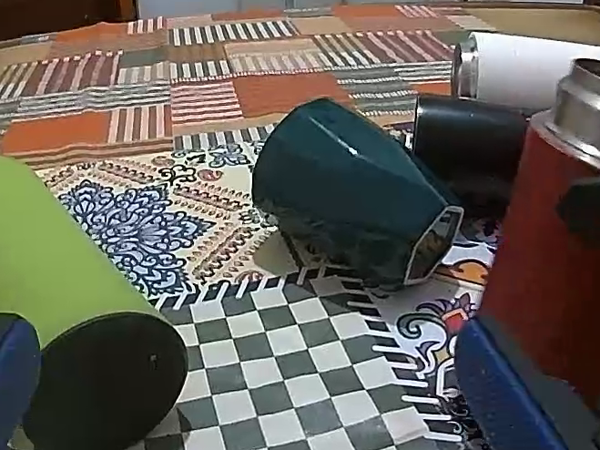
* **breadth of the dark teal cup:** 0.07 meters
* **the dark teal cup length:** 0.10 meters
